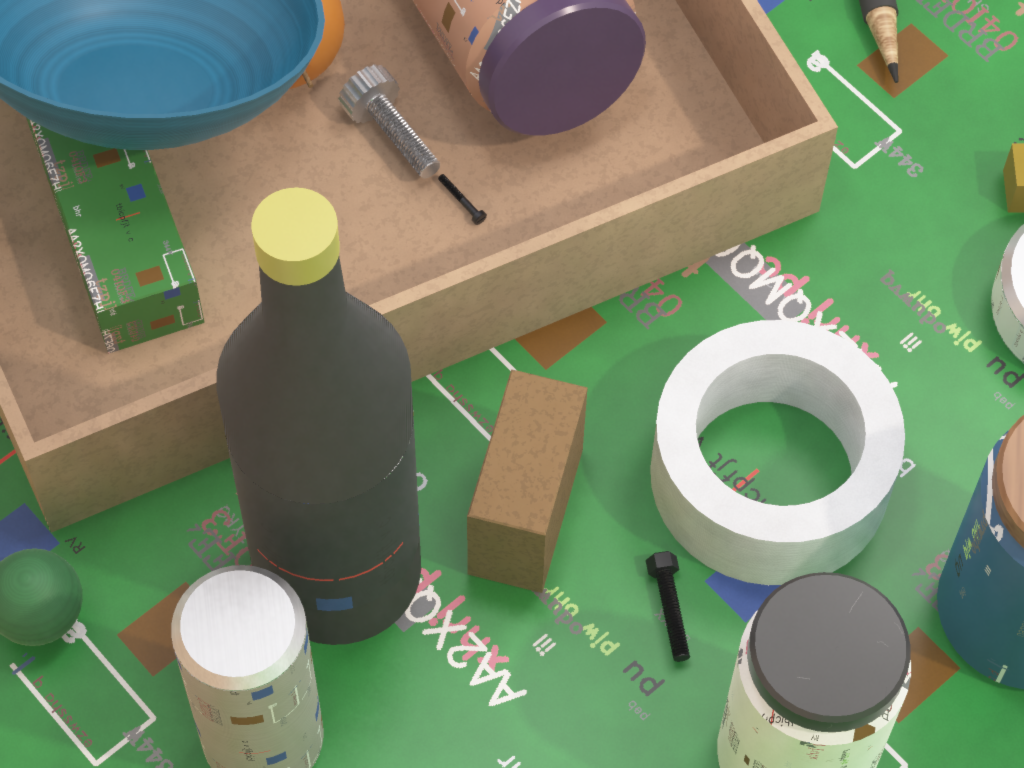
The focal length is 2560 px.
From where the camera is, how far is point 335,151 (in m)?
1.26

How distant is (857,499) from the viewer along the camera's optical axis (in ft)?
3.70

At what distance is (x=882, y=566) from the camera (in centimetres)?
116.6

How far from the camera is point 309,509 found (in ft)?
3.34

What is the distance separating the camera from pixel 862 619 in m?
1.01

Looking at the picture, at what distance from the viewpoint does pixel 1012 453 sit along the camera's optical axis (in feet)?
3.40

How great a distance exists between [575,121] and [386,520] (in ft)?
0.89

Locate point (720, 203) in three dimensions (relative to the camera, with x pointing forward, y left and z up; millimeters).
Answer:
(1198, -97, 84)

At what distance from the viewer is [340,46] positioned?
4.141ft

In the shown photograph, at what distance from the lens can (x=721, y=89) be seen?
50.47 inches

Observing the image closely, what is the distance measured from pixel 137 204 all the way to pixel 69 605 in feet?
0.65

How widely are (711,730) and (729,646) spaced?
41mm

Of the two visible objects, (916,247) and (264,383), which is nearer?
(264,383)

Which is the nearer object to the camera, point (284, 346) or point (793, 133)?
point (284, 346)

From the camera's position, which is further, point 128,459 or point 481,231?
point 481,231

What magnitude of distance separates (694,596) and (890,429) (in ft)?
0.38

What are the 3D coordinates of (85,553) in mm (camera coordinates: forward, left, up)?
(1165, 194, -77)
